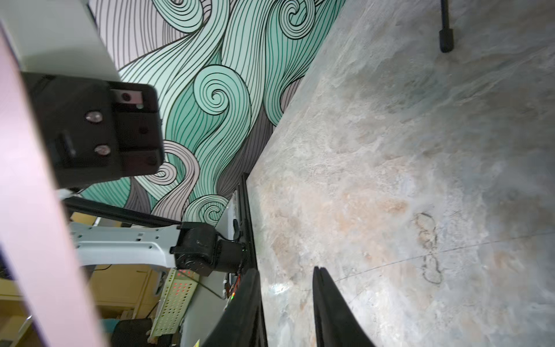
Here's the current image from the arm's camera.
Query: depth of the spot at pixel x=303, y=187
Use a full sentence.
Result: Looking through the camera, the spot at pixel x=303, y=187 is about 14.3 inches away.
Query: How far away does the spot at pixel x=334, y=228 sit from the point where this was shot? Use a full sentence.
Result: From the lens, the spot at pixel x=334, y=228 is about 10.4 inches away.
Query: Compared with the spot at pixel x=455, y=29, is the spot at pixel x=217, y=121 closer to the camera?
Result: No
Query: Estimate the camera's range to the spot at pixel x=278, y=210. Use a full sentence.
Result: The scene depth at the spot at pixel x=278, y=210 is 16.1 inches.
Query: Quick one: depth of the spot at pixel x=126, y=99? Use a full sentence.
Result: The spot at pixel x=126, y=99 is at a depth of 6.0 inches.
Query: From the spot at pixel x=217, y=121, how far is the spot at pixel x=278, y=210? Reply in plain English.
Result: Straight-line distance, the spot at pixel x=217, y=121 to the spot at pixel x=278, y=210: 14.2 inches.
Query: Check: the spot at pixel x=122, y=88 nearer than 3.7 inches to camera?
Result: No
